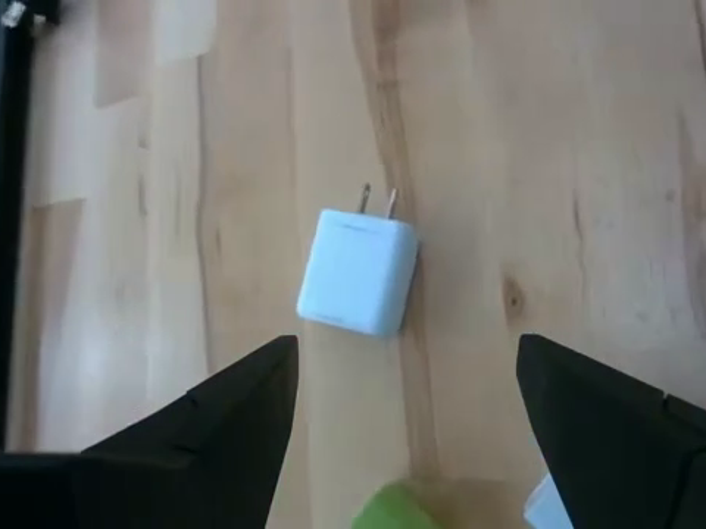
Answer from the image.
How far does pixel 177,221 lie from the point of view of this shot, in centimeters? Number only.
25.1

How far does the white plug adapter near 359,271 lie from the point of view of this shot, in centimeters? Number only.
18.1

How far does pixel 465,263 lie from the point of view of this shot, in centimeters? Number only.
19.5

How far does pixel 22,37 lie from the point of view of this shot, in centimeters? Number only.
30.7

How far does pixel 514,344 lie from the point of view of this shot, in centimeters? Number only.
18.4

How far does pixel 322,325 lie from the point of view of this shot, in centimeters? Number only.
21.3

